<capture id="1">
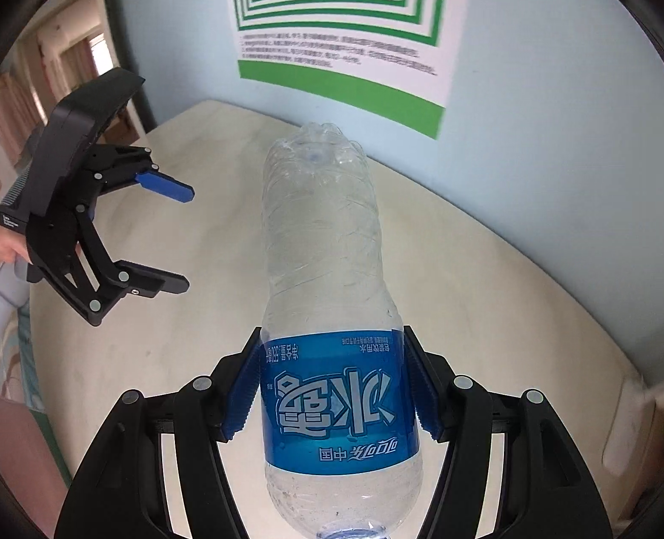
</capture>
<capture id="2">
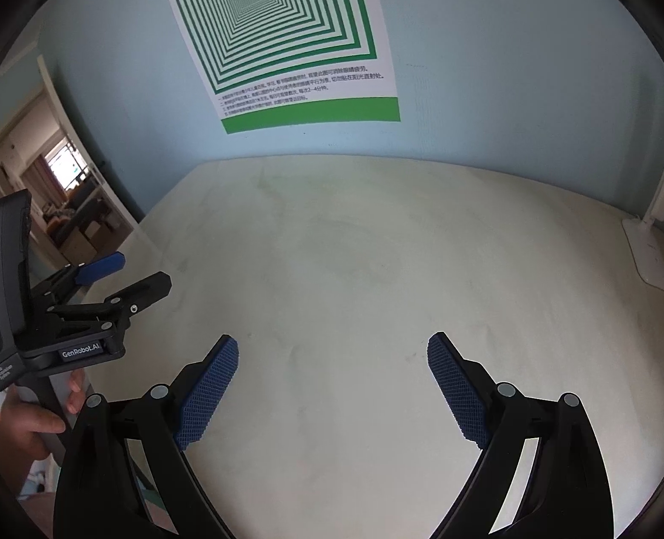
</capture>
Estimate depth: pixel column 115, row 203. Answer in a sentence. Pixel column 115, row 203 has a depth from the camera of 108 cm.
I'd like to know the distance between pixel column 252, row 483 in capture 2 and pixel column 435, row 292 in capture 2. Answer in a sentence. Pixel column 252, row 483 in capture 2 and pixel column 435, row 292 in capture 2 sit about 28 cm from each other.
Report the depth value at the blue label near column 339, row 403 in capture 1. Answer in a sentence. Seen from the camera, the blue label near column 339, row 403 in capture 1 lies at a depth of 8 cm.
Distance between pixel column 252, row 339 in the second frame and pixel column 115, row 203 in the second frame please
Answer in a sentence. The estimated distance from pixel column 115, row 203 in the second frame to pixel column 252, row 339 in the second frame is 146 cm.
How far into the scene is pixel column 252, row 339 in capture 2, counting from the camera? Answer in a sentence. The scene depth at pixel column 252, row 339 in capture 2 is 30 cm.
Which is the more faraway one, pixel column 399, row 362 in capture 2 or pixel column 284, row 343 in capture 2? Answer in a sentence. Between pixel column 399, row 362 in capture 2 and pixel column 284, row 343 in capture 2, the greater distance from the camera belongs to pixel column 284, row 343 in capture 2.
